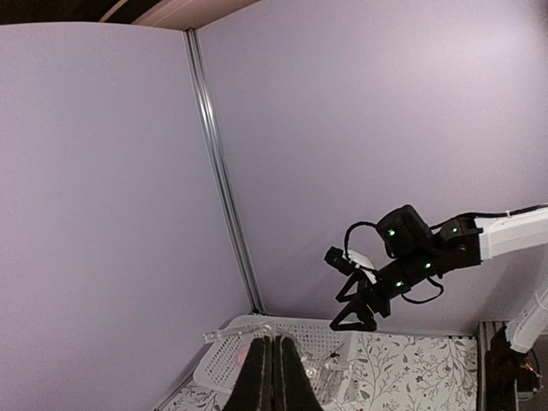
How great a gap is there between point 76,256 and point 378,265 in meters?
0.725

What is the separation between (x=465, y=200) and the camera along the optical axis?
57.8cm

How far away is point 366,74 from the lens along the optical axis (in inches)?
23.63

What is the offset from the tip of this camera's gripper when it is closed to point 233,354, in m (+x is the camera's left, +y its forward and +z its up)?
(0.103, 0.613, -0.358)

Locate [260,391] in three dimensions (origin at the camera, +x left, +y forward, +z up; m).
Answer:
(0.003, 0.063, -0.048)

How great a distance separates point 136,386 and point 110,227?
15.71 inches

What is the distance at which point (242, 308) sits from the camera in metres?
0.952

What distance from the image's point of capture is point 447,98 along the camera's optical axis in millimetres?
533

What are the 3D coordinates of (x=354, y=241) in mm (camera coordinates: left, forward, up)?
(-219, 750, -106)

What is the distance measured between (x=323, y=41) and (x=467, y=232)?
52.7cm

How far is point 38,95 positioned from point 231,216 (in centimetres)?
63.6

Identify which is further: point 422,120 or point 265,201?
point 265,201

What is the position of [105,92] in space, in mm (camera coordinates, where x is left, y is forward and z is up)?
(369, 548, 243)

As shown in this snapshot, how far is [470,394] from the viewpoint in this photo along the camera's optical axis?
0.439 m

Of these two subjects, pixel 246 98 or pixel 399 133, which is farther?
pixel 246 98

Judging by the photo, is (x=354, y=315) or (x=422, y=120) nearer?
(x=354, y=315)

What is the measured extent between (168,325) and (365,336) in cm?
53.3

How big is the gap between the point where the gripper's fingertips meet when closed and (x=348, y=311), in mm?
376

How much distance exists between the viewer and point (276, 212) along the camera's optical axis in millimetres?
839

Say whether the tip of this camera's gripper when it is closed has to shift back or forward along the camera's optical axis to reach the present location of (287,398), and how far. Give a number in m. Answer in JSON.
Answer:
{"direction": "back", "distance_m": 0.034}

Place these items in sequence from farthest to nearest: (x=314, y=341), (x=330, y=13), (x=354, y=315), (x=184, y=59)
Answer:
1. (x=184, y=59)
2. (x=314, y=341)
3. (x=330, y=13)
4. (x=354, y=315)

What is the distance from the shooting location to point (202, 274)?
80.3 cm

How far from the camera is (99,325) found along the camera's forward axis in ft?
1.694

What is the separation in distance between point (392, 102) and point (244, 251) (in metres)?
0.627

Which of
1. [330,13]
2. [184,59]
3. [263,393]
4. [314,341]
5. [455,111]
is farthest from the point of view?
[184,59]

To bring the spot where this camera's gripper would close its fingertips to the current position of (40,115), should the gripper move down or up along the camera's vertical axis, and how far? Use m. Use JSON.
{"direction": "up", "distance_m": 0.218}

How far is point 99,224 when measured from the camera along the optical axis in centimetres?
54.4
